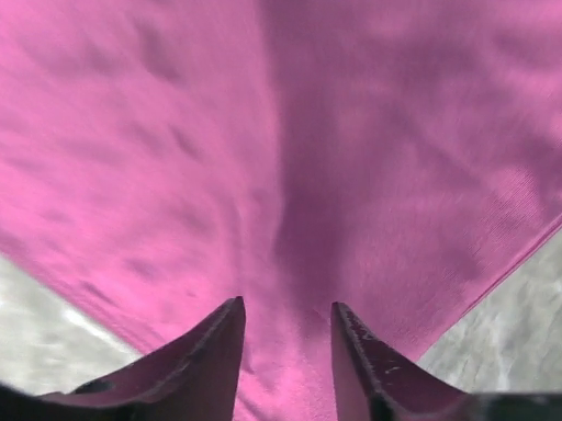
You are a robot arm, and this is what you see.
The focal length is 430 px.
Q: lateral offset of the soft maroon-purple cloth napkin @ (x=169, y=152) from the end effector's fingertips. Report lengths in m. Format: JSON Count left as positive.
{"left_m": 0.051}
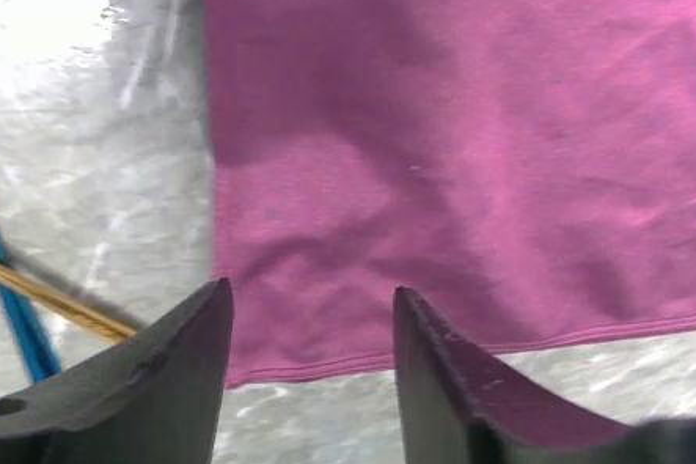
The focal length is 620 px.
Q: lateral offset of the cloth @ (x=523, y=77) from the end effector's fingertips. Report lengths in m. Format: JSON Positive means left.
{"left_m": -0.063}
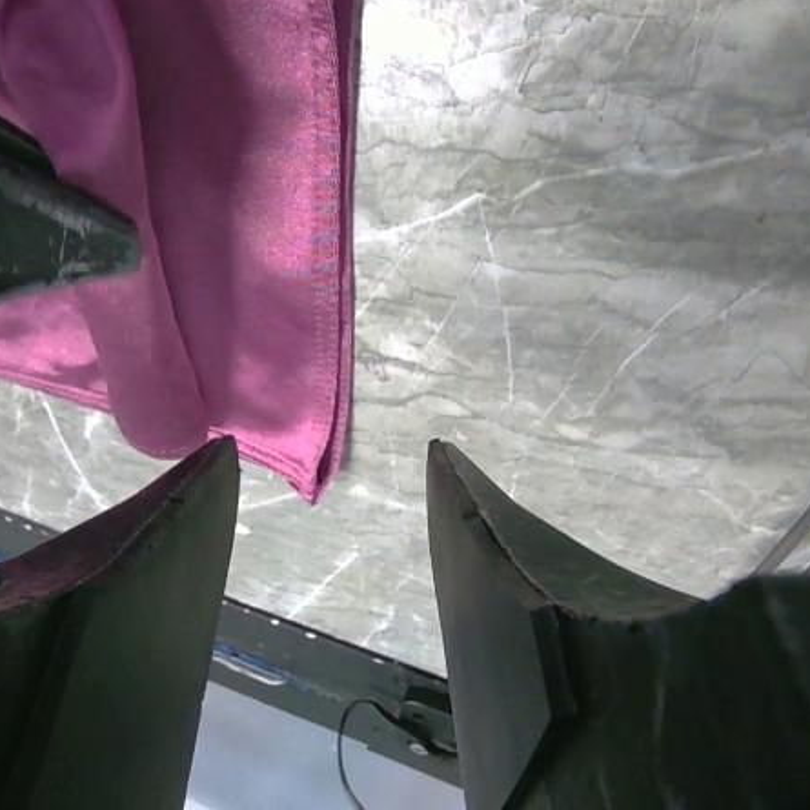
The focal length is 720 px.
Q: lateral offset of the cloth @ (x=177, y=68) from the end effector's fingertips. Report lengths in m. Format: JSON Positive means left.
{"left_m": 0.041}
